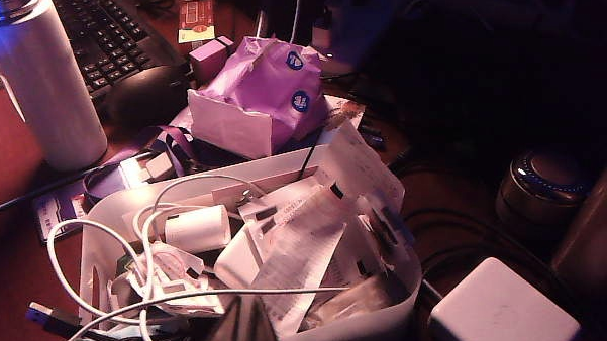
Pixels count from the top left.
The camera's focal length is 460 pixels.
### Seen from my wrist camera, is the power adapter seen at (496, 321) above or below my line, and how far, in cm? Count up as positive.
-21.6

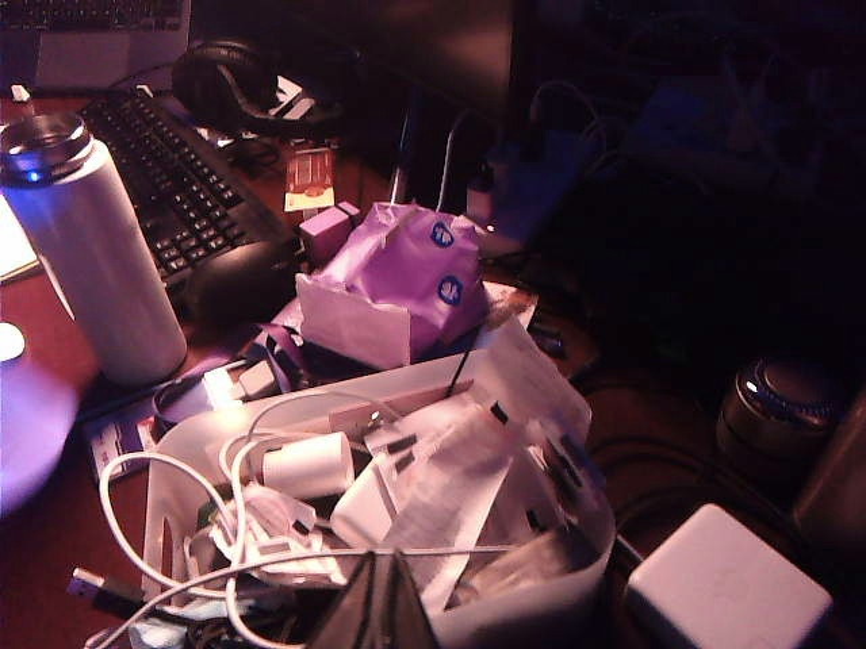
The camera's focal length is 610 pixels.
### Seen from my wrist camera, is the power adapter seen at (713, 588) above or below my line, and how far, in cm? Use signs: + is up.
-21.2

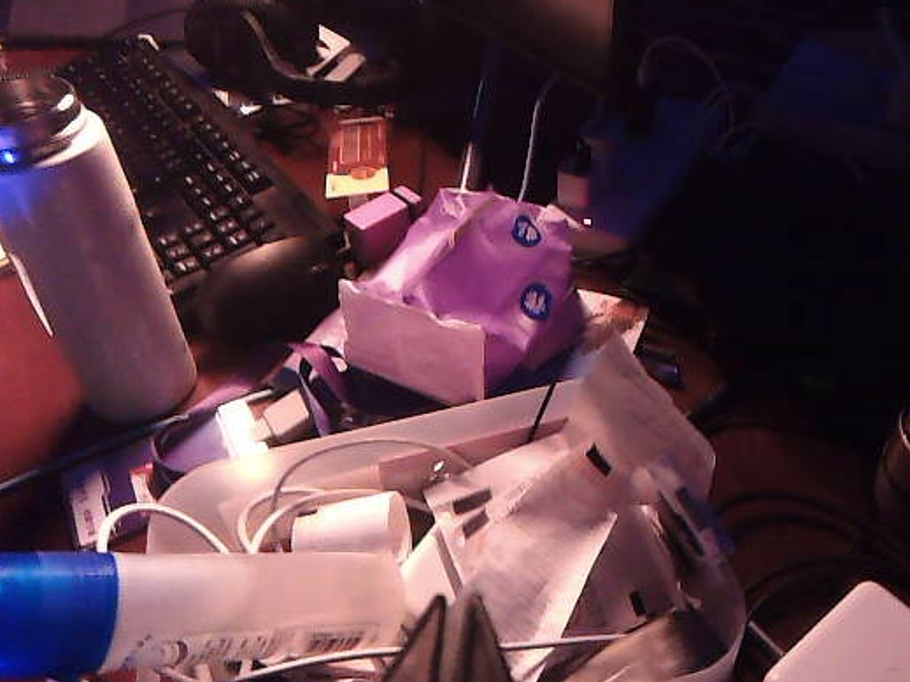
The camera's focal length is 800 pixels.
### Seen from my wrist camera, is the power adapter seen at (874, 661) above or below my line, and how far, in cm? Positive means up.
-23.0

